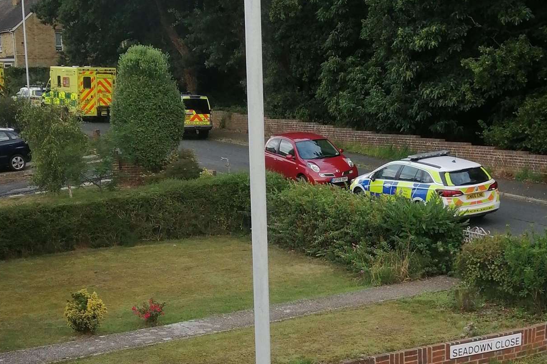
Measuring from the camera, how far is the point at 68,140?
55.5ft

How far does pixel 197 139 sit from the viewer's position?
28057mm

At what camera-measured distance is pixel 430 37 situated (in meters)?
24.0

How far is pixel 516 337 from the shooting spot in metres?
8.52

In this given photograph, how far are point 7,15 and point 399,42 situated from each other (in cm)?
1277

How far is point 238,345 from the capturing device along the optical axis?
879 cm

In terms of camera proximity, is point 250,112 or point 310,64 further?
point 310,64

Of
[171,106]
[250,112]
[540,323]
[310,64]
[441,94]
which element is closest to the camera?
[250,112]

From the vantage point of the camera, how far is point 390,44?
26570 millimetres

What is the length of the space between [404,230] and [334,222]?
1673 millimetres

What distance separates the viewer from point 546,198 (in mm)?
19224

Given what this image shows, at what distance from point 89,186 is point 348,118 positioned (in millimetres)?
13229

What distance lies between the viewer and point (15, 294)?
455 inches

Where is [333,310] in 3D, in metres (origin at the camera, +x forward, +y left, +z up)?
(10.30, -0.85, -1.82)

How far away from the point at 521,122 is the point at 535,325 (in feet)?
50.2

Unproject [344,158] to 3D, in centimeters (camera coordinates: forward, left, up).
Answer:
(1993, -194, 65)

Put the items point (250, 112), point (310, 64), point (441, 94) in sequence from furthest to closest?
point (310, 64) > point (441, 94) > point (250, 112)

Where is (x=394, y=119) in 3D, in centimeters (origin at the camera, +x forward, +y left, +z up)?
(2635, -438, 226)

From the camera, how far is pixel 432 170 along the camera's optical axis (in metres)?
15.6

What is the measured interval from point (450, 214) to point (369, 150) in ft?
48.0

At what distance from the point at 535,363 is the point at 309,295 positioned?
385 centimetres

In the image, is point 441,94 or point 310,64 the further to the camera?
point 310,64

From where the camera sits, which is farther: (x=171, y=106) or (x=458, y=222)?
(x=171, y=106)
